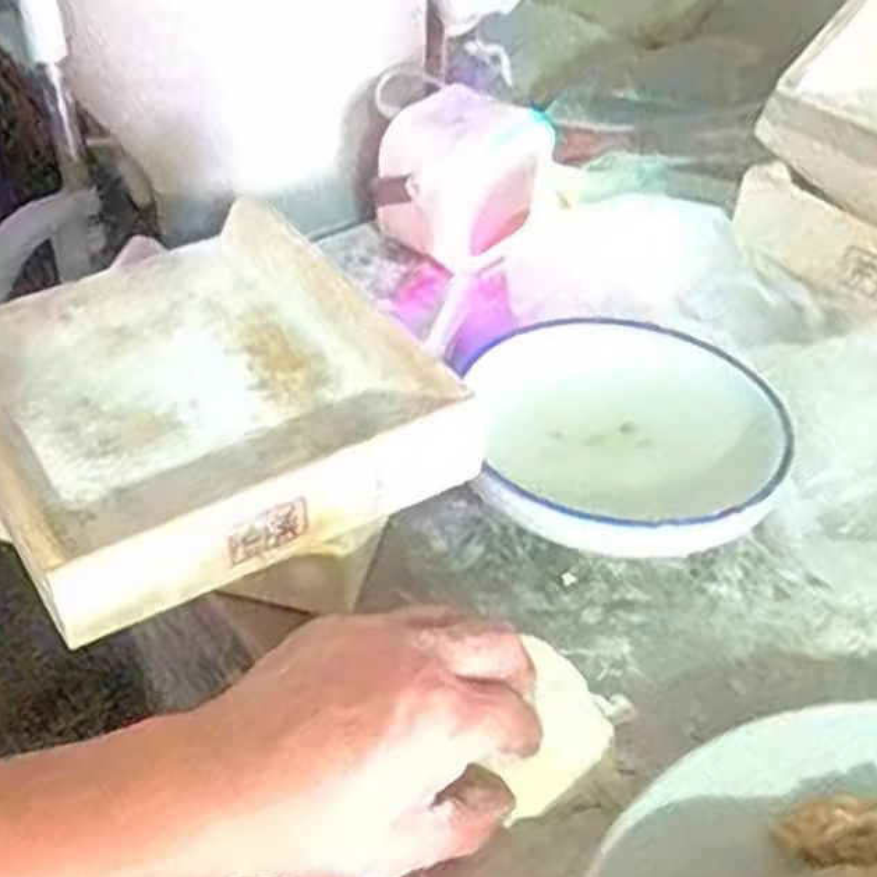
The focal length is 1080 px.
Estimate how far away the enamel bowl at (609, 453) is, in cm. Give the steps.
Endpoints: (487, 436), (795, 436)
Actual span ≈ 15.5 cm
Apparent span = 795 - 487 = 308 px
Distance from the camera = focal length × actual span / apparent span = 1080 × 15.5 / 308 = 54.4 cm
